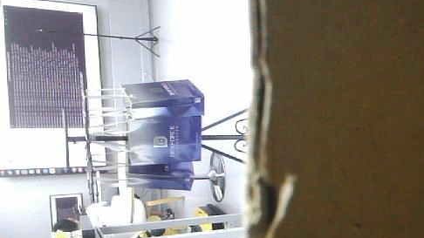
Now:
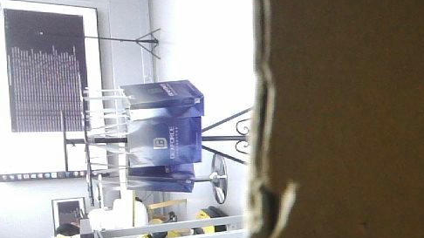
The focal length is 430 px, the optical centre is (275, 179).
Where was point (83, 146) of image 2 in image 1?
[84, 143]
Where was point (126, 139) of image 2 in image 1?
[126, 138]
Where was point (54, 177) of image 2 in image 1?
[52, 173]
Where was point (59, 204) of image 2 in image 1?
[57, 200]
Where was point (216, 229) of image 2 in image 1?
[214, 227]
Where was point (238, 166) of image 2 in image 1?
[237, 164]
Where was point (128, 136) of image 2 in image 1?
[129, 134]
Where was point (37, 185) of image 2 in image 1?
[35, 180]
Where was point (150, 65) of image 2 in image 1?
[149, 63]
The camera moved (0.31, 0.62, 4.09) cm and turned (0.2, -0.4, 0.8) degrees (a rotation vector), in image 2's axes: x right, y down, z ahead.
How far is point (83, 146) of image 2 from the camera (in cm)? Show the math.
Match in image 1: (84, 143)
Lens distortion: small
Without the rotation = (84, 143) rotated by (-0.2, 0.4, -0.8) degrees = (87, 147)
Parallax in x = 87 − 83 = 4 px, too small to triangulate
Depth ≈ 220.8 cm
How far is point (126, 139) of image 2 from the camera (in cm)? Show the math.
Match in image 1: (126, 138)
Lens distortion: small
Without the rotation = (126, 138) rotated by (-0.2, 0.4, -0.8) degrees = (129, 142)
Parallax in x = 129 − 126 = 3 px, too small to triangulate
Depth ≈ 219.4 cm
